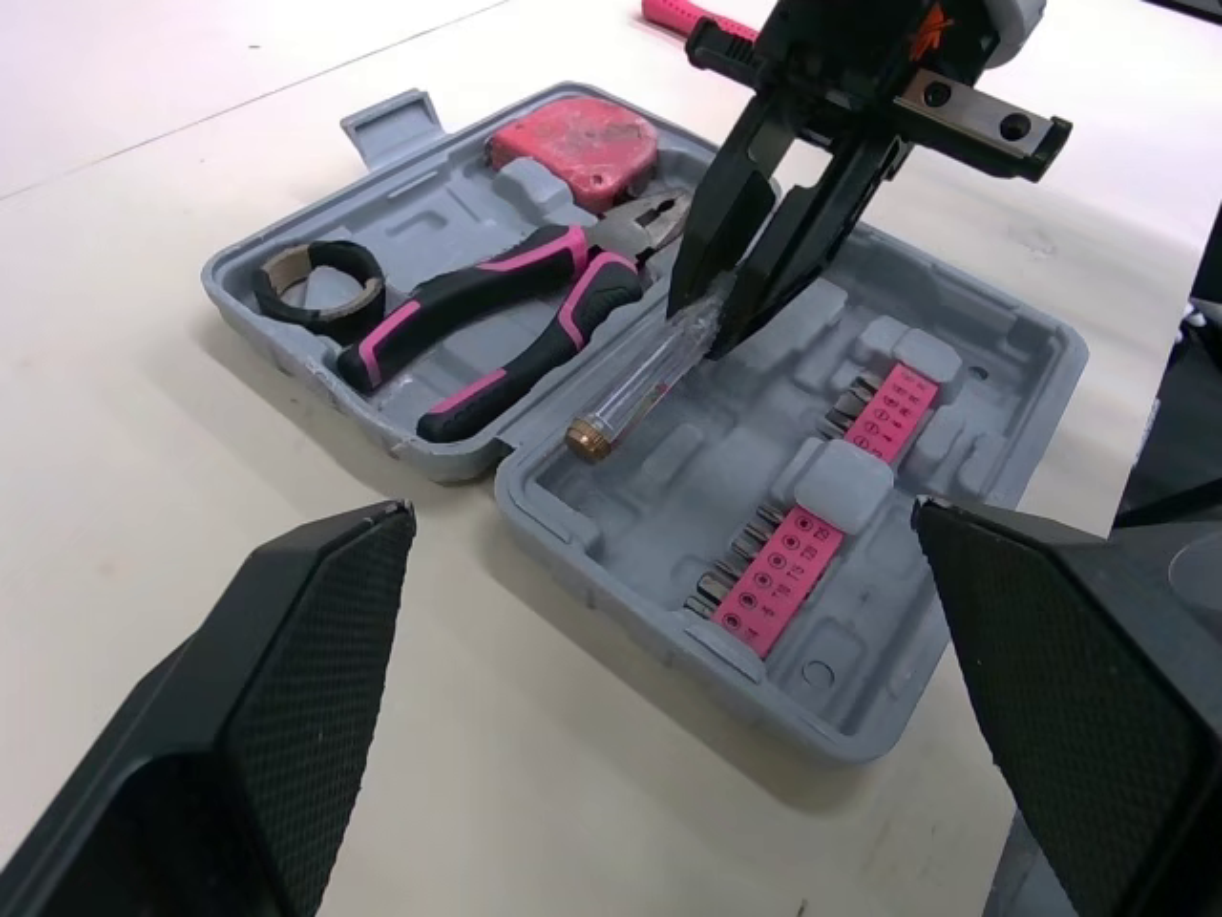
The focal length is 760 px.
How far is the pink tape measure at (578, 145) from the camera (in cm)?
32.0
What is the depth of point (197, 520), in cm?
20.8
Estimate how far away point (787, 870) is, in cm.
16.7
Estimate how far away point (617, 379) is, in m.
0.204
